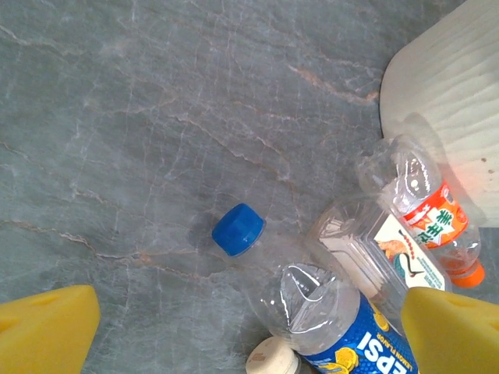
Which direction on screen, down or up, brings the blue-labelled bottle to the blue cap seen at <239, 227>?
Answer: up
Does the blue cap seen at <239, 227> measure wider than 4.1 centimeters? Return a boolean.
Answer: False
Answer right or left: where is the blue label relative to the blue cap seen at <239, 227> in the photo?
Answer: right
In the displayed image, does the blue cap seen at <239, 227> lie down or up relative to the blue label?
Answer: up
